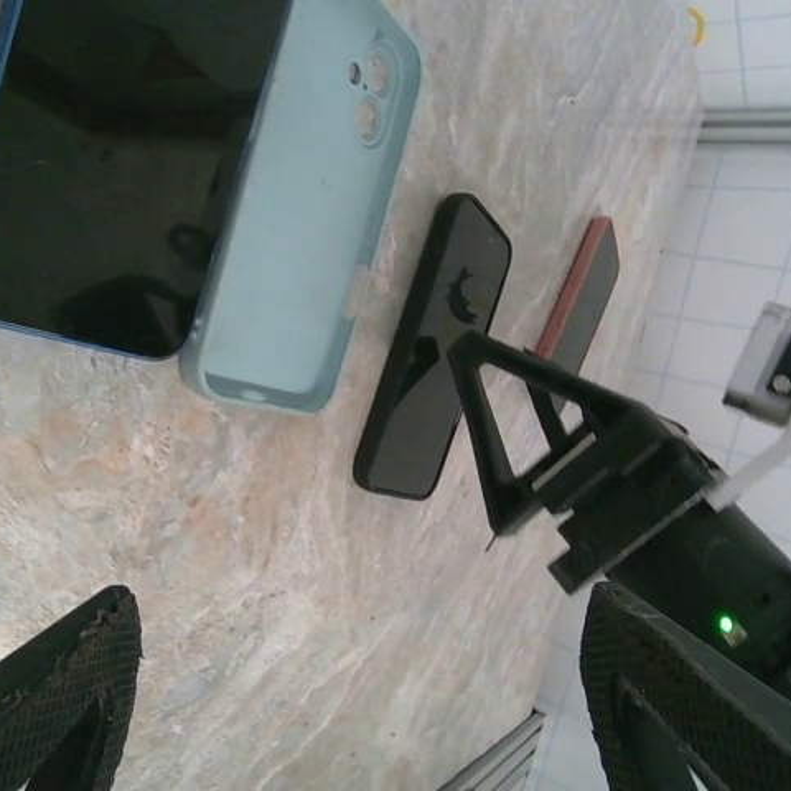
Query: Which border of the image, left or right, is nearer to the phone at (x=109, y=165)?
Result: Left.
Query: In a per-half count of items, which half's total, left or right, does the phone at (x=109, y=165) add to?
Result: Left.
